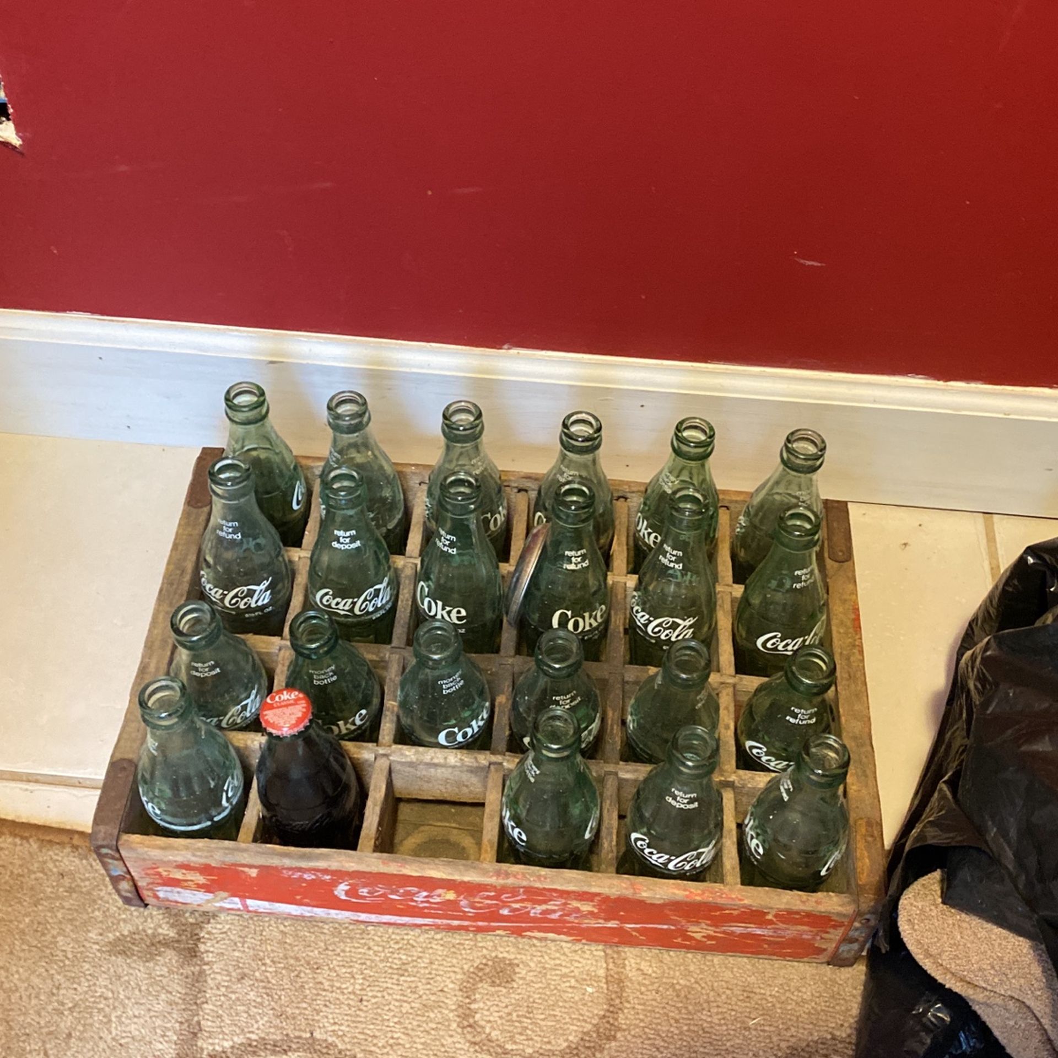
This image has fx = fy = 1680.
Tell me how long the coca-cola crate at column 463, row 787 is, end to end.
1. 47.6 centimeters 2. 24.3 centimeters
1.
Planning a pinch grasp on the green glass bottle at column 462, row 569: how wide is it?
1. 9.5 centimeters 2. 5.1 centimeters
2.
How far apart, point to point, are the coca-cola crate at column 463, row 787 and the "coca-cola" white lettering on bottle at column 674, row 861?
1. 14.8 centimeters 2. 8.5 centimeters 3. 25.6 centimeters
1.
